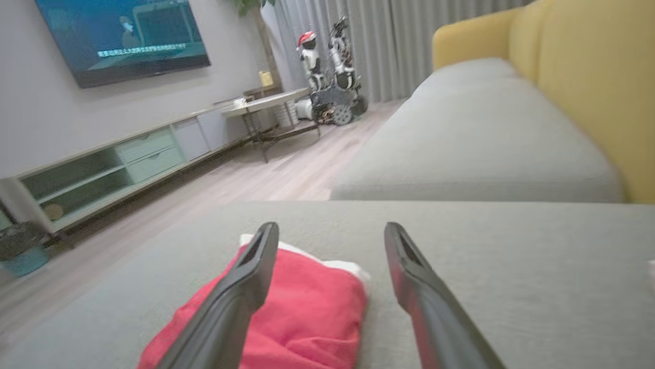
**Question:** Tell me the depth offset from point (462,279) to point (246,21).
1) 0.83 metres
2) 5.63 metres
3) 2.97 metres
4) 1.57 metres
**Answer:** 3)

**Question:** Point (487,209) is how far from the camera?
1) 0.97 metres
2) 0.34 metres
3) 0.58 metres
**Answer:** 2)

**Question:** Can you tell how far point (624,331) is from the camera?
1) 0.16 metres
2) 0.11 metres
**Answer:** 1)

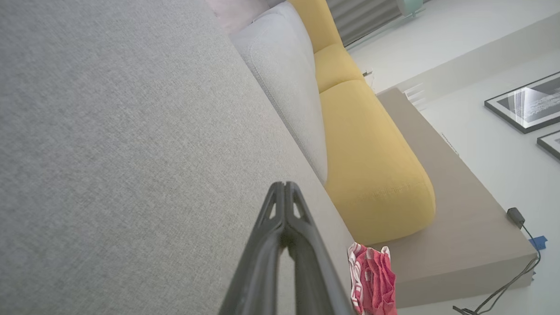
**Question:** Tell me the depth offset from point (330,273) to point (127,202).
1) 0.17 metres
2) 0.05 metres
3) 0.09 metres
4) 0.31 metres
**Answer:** 3)

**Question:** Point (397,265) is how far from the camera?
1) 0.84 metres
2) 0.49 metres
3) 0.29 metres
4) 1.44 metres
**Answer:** 1)

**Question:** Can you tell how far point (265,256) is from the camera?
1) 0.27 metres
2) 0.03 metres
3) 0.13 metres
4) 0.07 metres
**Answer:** 4)

